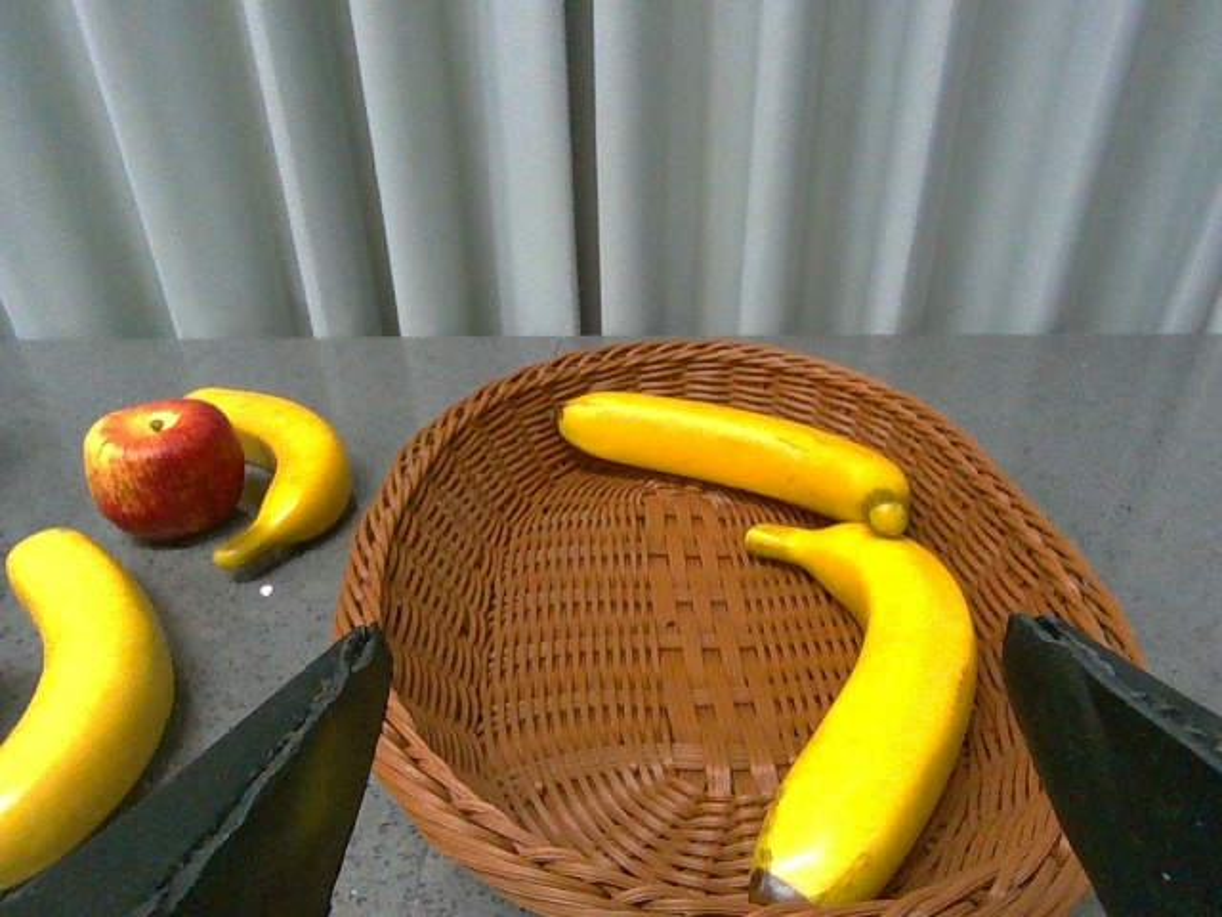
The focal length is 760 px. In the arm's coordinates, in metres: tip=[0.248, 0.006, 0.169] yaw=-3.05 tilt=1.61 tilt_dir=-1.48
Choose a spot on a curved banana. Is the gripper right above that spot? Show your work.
Curved banana: pixel (879, 709)
Spot straight below the gripper: below the image
Gap right in the image ~ 0.069 m
Gap up in the image ~ 0.089 m
Image right, in the arm's axes = (cos(yaw), sin(yaw)) = (cos(-3.05), sin(-3.05)) = (-0.996, -0.091)
Image up, in the arm's axes = (-sin(yaw), cos(yaw)) = (0.091, -0.996)
Move = gap right * image right + gap up * image up = 0.069 * (-0.996, -0.091) + 0.089 * (0.091, -0.996) = (-0.061, -0.095) m
Target = tip + move = (0.248, 0.006) + (-0.061, -0.095) = (0.187, -0.089) m
Distance to move = sqrt((-0.061)**2 + (-0.095)**2) = 0.113 m
Lined up (within 0.02 m)? 0.113 >= 0.02, so no
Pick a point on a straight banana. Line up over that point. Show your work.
Straight banana: pixel (736, 453)
Spot straight below the gripper: below the image
Gap right in the image ~ 0.050 m
Gap up in the image ~ 0.261 m
Image right, in the arm's axes = (cos(yaw), sin(yaw)) = (cos(-3.05), sin(-3.05)) = (-0.996, -0.091)
Image up, in the arm's axes = (-sin(yaw), cos(yaw)) = (0.091, -0.996)
Move = gap right * image right + gap up * image up = 0.050 * (-0.996, -0.091) + 0.261 * (0.091, -0.996) = (-0.026, -0.265) m
Target = tip + move = (0.248, 0.006) + (-0.026, -0.265) = (0.222, -0.259) m
Distance to move = sqrt((-0.026)**2 + (-0.265)**2) = 0.266 m
Lined up already (within 0.02 m)? 0.266 >= 0.02, so no
